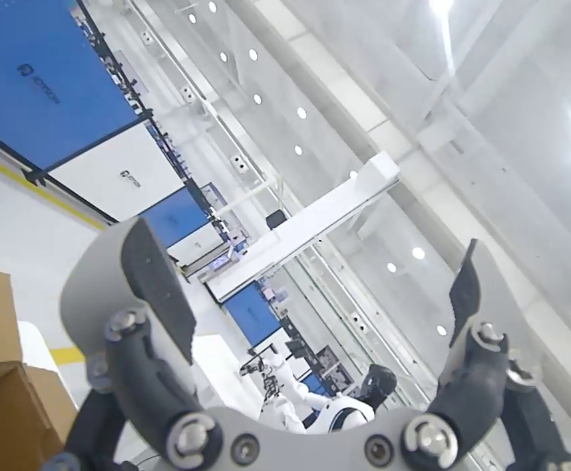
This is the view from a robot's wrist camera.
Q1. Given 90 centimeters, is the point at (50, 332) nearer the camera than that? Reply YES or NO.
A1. NO

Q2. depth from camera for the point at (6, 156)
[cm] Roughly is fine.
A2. around 251 centimeters

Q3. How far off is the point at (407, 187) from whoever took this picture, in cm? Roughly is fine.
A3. around 631 centimeters

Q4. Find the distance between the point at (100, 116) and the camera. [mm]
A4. around 2587 millimeters

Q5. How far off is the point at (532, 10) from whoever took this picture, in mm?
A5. around 3414 millimeters

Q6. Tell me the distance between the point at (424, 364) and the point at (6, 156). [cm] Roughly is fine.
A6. around 826 centimeters

